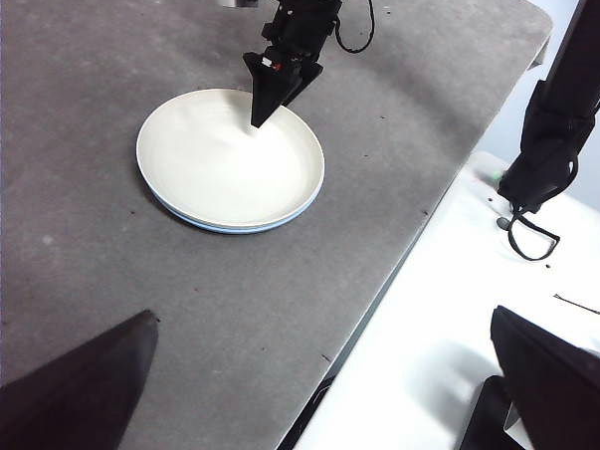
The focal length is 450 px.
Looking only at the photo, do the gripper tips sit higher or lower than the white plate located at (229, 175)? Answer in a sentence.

The gripper tips are lower in the photo.

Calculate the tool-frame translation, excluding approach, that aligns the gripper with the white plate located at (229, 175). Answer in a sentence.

It's 11.1 centimeters left and 7.1 centimeters down.

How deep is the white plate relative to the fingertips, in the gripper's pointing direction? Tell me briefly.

About 39.1 centimeters, forward only.

